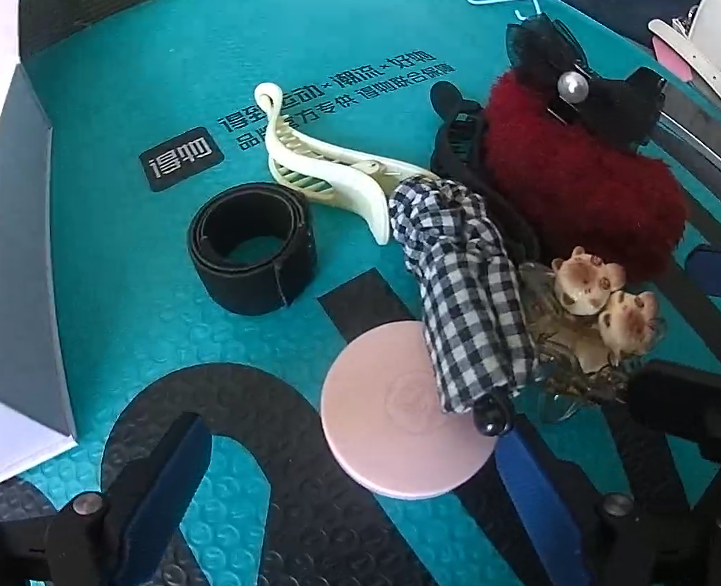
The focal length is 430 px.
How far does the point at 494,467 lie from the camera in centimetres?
12.2

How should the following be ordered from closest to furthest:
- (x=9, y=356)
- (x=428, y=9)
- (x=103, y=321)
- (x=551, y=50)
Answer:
(x=9, y=356)
(x=551, y=50)
(x=103, y=321)
(x=428, y=9)

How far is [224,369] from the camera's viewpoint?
0.139 metres

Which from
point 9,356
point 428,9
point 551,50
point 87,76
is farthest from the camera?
point 428,9

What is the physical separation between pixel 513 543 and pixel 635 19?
0.464 m

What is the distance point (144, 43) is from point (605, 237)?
0.351 meters

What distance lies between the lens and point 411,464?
0.105m

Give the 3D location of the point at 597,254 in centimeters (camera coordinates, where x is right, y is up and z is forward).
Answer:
(8.7, 1.4, 13.9)

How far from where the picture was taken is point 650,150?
20.5 cm

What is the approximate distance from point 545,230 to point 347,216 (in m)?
0.079

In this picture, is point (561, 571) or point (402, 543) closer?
point (561, 571)

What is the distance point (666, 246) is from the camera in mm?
125

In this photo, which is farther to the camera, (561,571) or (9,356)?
(9,356)

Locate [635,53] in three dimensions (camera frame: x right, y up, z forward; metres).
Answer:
(0.248, 0.216, 0.280)

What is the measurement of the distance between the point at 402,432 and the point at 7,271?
14.7 centimetres

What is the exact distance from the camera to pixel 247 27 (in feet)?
0.897

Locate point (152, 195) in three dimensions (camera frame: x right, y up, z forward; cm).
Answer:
(-9.8, 4.6, 18.1)

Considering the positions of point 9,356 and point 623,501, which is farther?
point 9,356

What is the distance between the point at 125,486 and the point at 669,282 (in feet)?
0.699

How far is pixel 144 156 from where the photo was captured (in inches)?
7.73

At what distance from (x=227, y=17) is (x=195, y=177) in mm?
204

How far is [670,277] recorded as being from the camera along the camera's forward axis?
0.159 m

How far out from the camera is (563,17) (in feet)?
1.011
